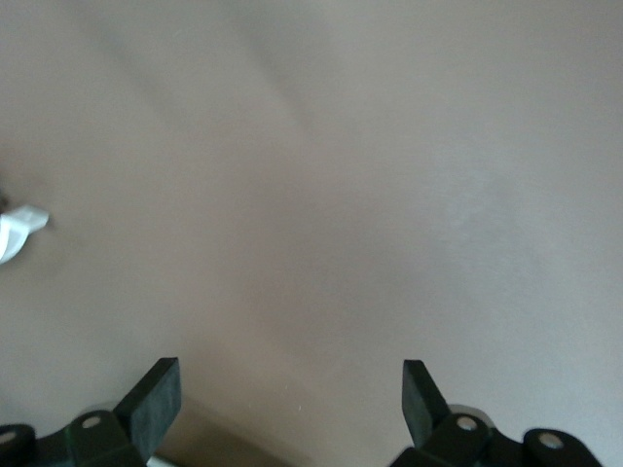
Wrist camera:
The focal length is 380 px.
A string stretched from pixel column 568, row 399 to pixel column 537, row 273 would measure 16.6 cm.
In camera coordinates, pixel column 518, row 43 has a depth of 24.4 cm.
Pixel column 527, row 261 is at a depth of 31.7 cm.
Pixel column 159, row 291 sits 37.2 cm from the camera.
The photo places pixel column 391, row 411 at a depth of 42.2 cm.
The range from the camera to pixel column 568, row 399 is 38.7 cm.
